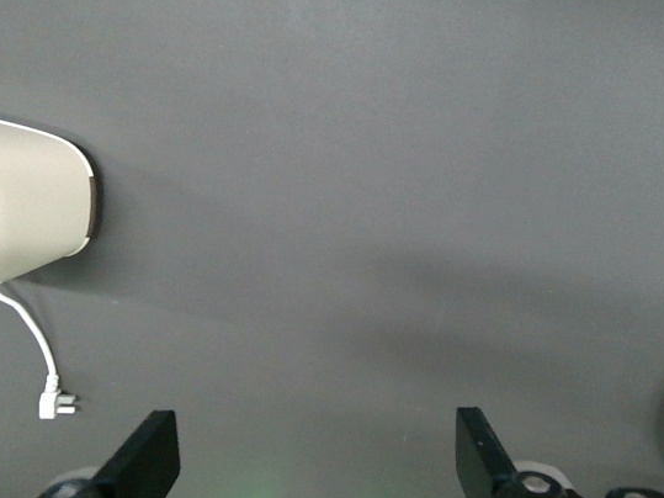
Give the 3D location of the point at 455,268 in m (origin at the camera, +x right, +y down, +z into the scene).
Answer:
(0.135, 0.021, 0.519)

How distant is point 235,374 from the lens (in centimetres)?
58.7

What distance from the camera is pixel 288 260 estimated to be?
0.540 metres

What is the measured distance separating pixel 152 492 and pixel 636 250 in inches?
20.48

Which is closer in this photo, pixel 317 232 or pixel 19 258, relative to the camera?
pixel 19 258

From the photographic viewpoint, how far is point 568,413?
21.60 inches

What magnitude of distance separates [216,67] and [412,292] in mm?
316

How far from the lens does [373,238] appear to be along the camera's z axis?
20.51 inches

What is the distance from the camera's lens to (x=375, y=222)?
20.32 inches

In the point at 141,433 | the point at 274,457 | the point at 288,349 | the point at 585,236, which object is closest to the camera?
the point at 141,433

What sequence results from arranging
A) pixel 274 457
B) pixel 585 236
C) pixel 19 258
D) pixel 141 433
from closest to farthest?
pixel 141 433 < pixel 19 258 < pixel 585 236 < pixel 274 457

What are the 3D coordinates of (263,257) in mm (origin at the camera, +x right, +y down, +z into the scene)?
(-77, 9, 542)

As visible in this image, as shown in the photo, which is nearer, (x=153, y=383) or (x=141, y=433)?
(x=141, y=433)

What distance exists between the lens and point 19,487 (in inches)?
26.68

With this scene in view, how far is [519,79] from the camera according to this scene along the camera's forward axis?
461mm

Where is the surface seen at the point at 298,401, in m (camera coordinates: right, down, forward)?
(-0.041, 0.188, 0.587)

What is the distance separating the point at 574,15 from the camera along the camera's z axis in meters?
0.441

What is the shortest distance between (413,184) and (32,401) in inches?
22.32

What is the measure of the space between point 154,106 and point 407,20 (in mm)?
274

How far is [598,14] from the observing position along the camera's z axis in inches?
17.25

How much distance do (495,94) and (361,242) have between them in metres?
0.203

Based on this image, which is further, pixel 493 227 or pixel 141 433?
pixel 493 227

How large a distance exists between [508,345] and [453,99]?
278 mm
